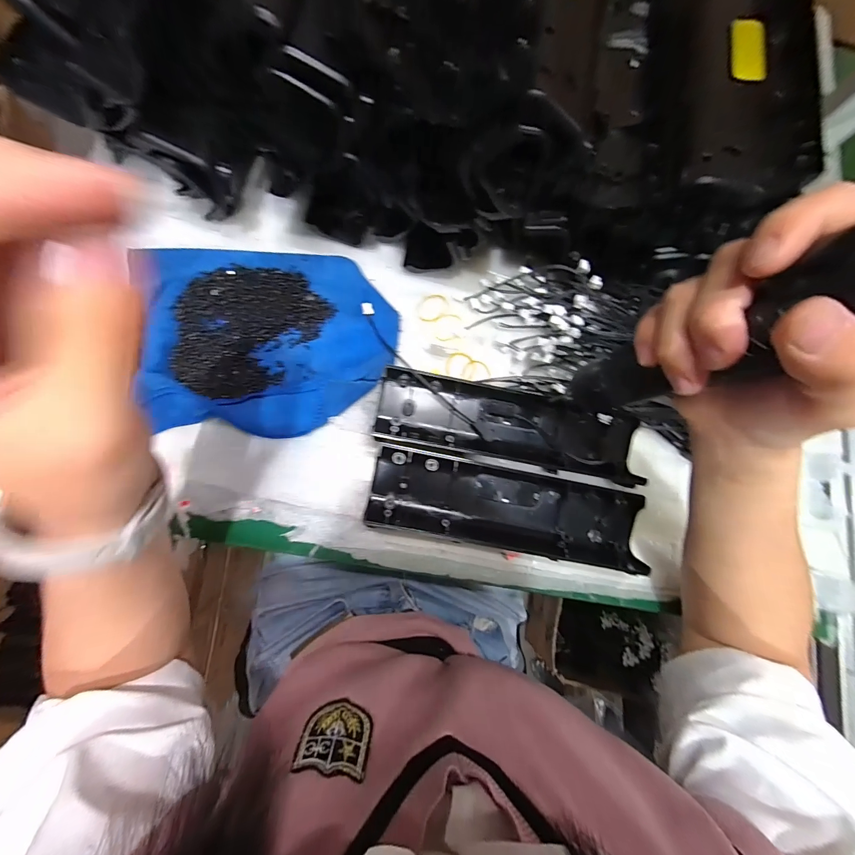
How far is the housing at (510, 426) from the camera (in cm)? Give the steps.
Edges: (377, 401), (629, 450)
Actual size ≈ 23.4 cm
Size in pixels = √((629 - 377)² + (450 - 401)²) = 257 px
Focal length ≈ 360 px
Depth = focal length × actual size / size in pixels = 360 × 23.4 / 257 = 32.8 cm
